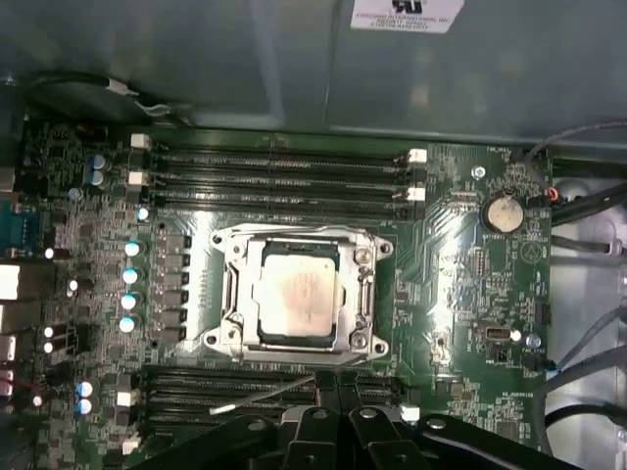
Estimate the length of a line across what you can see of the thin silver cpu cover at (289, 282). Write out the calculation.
True span ~ 7.6 cm
Edges: (285, 363), (292, 225)
Span in pixels = sqrt((292 - 285)**2 + (363 - 225)**2) = 138 px
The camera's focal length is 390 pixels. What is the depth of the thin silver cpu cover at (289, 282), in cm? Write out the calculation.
Distance from the camera = focal length * true span / span in pixels = 390 * 7.6 / 138 = 21.5 cm
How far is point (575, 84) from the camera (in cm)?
14.9
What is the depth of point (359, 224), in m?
0.219
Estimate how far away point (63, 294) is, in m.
0.215
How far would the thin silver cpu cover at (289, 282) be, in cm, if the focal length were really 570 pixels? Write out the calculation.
Distance from the camera = focal length * true span / span in pixels = 570 * 7.6 / 138 = 31.4 cm
